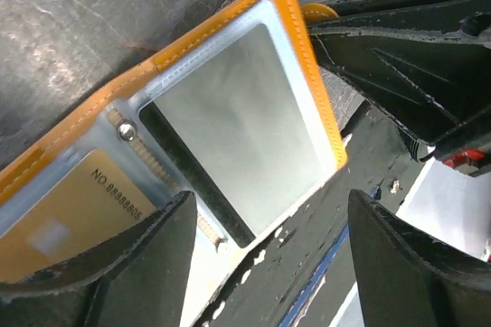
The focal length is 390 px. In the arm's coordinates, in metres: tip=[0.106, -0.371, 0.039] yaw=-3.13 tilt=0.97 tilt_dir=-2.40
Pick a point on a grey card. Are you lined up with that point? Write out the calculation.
Grey card: at (239, 132)
Going straight down, the gripper lands at: (238, 187)
Offset right in the image ≈ -0.001 m
Offset up in the image ≈ 0.024 m
Image right, in the arm's axes = (cos(yaw), sin(yaw)) = (cos(-3.13), sin(-3.13)) = (-1.000, -0.012)
Image up, in the arm's axes = (-sin(yaw), cos(yaw)) = (0.012, -1.000)
Move = offset right * image right + offset up * image up = -0.001 * (-1.000, -0.012) + 0.024 * (0.012, -1.000) = (0.001, -0.024) m
Goal = tip + move = (0.106, -0.371) + (0.001, -0.024) = (0.107, -0.395) m
Distance to move = sqrt(0.001^2 + (-0.024)^2) = 0.024 m
Lined up (within 0.02 m)? 0.024 >= 0.02, so no
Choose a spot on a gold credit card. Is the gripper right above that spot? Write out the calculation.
Gold credit card: at (58, 231)
Going straight down, the gripper lands at: (238, 187)
Offset right in the image ≈ -0.068 m
Offset up in the image ≈ 0.007 m (as if seen from straight overhead; perspective puts the point's pixel below the landing spot)
Image right, in the arm's axes = (cos(yaw), sin(yaw)) = (cos(-3.13), sin(-3.13)) = (-1.000, -0.012)
Image up, in the arm's axes = (-sin(yaw), cos(yaw)) = (0.012, -1.000)
Move = offset right * image right + offset up * image up = -0.068 * (-1.000, -0.012) + 0.007 * (0.012, -1.000) = (0.068, -0.006) m
Goal = tip + move = (0.106, -0.371) + (0.068, -0.006) = (0.174, -0.377) m
Distance to move = sqrt(0.068^2 + (-0.006)^2) = 0.068 m
Lined up (within 0.02 m)? 0.068 >= 0.02, so no
